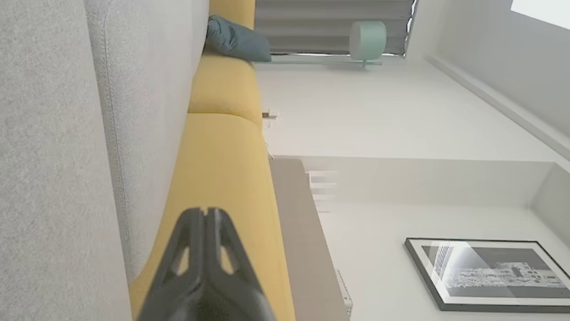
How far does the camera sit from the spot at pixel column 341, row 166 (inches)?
That's 89.2 in.
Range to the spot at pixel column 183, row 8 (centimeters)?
Depth: 125.8 cm.
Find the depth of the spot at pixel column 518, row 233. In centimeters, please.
It's 229.2 cm away.
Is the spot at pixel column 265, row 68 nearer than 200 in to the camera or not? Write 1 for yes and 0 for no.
1
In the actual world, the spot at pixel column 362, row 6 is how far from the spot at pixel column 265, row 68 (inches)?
They're about 43.9 in apart.
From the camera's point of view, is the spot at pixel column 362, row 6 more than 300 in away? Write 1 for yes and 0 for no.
0
